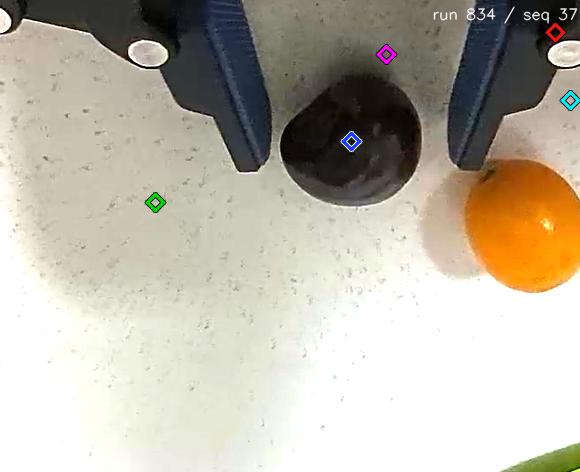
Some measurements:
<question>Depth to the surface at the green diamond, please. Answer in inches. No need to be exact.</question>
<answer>6 inches.</answer>
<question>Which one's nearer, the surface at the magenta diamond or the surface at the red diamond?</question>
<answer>The surface at the red diamond.</answer>
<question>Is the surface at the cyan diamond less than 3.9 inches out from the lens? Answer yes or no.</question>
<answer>No.</answer>
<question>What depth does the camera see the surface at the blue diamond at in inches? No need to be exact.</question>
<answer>4 inches.</answer>
